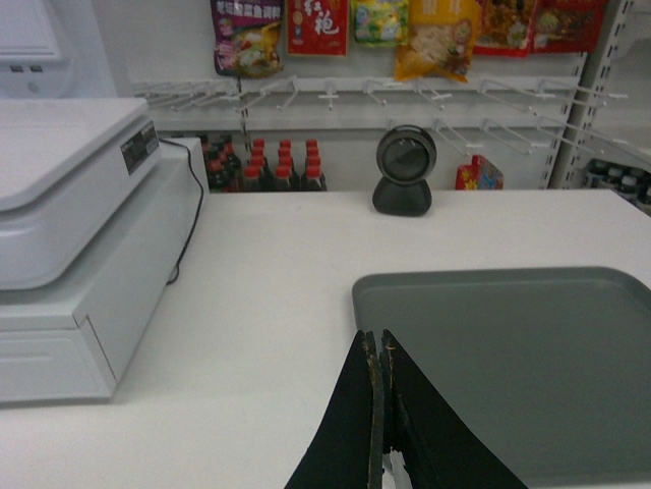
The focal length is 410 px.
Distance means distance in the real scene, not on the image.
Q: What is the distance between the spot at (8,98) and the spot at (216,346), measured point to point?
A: 44.2 centimetres
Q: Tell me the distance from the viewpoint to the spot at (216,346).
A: 41.7 centimetres
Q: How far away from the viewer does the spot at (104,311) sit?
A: 33.9 centimetres
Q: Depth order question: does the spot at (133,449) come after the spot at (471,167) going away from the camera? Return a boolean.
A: False
